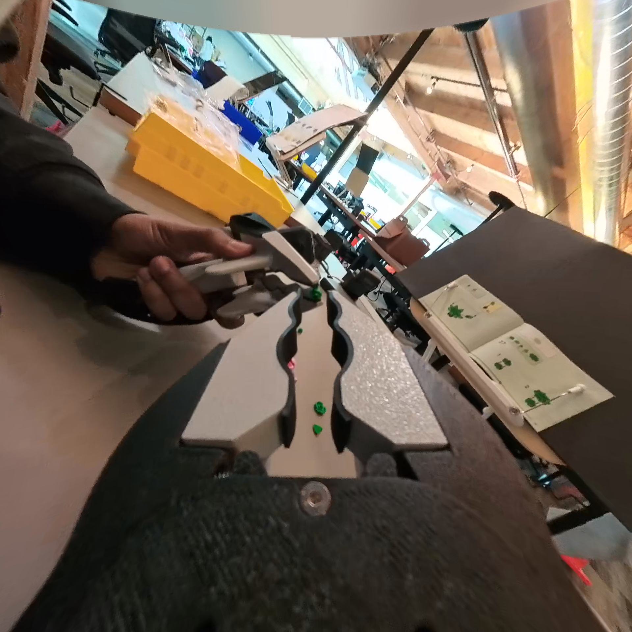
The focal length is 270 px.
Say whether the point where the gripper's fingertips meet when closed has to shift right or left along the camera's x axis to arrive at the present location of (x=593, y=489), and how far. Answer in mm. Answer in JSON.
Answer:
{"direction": "right", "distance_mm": 312}

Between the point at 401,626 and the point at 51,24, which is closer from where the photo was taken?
the point at 401,626

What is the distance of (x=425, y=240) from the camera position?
8.331 feet

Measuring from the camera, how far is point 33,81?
127.4 centimetres

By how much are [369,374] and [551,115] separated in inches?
162.06

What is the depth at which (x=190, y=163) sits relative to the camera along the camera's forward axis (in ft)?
1.481

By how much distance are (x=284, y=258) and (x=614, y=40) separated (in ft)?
10.105

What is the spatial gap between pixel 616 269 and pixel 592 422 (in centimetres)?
24.7

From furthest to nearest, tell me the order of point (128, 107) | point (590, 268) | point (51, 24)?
1. point (51, 24)
2. point (128, 107)
3. point (590, 268)

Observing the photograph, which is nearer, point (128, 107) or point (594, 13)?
point (128, 107)

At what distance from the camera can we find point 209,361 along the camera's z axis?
0.087 meters

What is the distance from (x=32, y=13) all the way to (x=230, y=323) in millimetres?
1889

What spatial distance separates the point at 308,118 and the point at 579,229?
4.893 metres

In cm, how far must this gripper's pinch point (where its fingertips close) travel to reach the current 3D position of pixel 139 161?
46.7

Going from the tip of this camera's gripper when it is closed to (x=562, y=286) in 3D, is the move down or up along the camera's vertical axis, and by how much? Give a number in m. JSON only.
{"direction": "up", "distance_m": 0.033}

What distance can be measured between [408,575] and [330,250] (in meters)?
0.813

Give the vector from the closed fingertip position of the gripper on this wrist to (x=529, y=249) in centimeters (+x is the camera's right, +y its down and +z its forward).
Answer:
(39.0, -10.8, 33.1)

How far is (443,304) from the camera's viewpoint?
1.618 feet

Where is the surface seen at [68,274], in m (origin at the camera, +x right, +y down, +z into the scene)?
(-0.214, -0.036, 0.229)

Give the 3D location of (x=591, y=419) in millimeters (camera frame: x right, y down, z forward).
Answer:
(342, 129, 329)

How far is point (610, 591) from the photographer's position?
2.214m

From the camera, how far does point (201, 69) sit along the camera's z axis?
2.073m

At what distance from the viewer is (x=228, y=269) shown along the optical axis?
169mm

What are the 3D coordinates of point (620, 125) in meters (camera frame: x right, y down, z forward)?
(2.577, -1.613, 2.246)

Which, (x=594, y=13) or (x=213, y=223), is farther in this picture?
(x=594, y=13)

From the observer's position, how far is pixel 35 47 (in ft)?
3.846

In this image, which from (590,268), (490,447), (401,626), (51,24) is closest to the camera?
(401,626)
